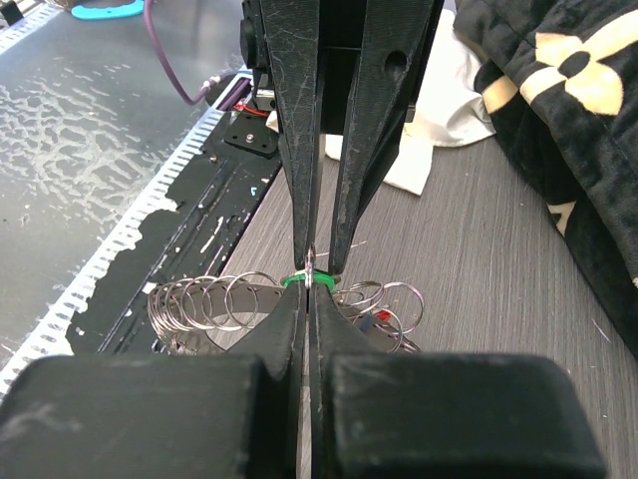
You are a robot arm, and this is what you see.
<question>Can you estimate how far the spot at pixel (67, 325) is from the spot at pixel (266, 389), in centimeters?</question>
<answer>39.2 cm</answer>
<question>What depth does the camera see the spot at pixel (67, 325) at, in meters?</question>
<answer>0.360 m</answer>
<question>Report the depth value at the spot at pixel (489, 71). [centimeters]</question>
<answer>50.1 cm</answer>
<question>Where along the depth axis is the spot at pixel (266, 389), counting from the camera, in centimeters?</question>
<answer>4.3 cm</answer>
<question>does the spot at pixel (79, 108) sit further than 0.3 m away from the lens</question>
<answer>yes</answer>
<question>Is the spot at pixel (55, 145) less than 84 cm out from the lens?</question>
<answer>yes</answer>
